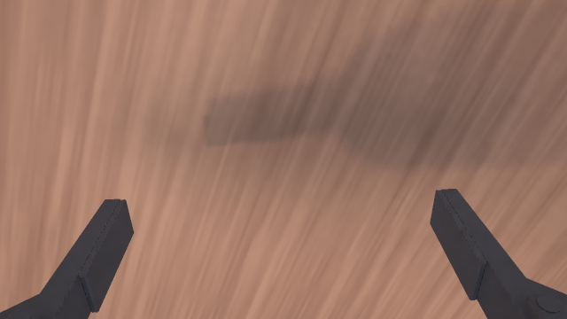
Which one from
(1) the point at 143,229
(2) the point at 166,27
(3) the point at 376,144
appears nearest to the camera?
(2) the point at 166,27

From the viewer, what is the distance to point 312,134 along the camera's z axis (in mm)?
181

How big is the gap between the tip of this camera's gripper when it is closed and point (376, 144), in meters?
0.066

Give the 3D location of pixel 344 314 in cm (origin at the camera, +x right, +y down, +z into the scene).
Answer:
(3.3, 8.3, 22.8)

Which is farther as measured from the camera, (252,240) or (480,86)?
(252,240)

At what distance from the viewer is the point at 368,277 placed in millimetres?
217

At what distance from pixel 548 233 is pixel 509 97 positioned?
0.077 m

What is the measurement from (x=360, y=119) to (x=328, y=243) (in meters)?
0.066

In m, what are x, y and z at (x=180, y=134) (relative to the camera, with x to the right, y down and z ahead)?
(-0.044, -0.011, 0.181)

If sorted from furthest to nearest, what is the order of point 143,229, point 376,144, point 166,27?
point 143,229 → point 376,144 → point 166,27

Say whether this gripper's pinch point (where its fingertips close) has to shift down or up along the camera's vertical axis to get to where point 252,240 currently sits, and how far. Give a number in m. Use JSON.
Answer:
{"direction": "down", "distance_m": 0.023}

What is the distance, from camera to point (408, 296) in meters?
0.223

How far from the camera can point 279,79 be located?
170 mm

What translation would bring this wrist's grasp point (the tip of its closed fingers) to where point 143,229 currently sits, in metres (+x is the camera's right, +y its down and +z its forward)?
(-0.067, 0.017, 0.066)

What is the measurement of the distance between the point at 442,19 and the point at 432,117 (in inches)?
1.55

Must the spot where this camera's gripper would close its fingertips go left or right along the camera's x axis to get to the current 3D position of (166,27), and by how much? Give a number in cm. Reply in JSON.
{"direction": "left", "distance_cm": 4.4}

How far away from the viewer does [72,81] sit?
0.560 feet

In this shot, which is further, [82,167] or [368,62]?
[82,167]

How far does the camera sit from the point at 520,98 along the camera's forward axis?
174 millimetres

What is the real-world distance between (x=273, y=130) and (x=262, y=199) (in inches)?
1.38

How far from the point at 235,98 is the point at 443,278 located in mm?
140

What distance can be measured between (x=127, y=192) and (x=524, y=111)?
0.177m

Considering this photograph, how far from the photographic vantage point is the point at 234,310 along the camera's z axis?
227 mm

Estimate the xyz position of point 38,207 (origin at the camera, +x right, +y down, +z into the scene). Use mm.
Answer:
(-115, 23, 198)

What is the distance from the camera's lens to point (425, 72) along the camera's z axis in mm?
169

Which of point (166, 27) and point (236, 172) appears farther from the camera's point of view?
point (236, 172)

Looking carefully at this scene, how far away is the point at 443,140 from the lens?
182mm
